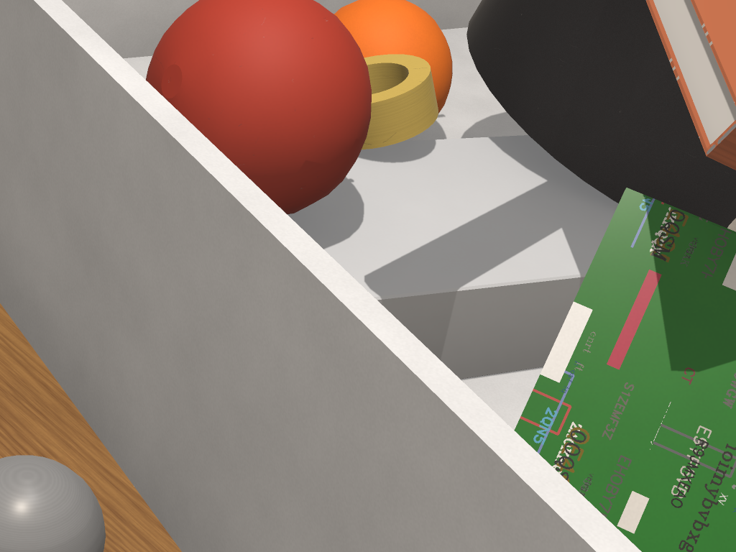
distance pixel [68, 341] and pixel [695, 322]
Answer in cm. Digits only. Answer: 19.9
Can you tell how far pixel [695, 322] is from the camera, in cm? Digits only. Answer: 39.1
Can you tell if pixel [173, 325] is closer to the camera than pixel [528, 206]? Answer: Yes.
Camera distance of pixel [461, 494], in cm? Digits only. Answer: 29.1
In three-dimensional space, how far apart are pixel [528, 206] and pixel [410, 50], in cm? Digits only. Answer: 11.2
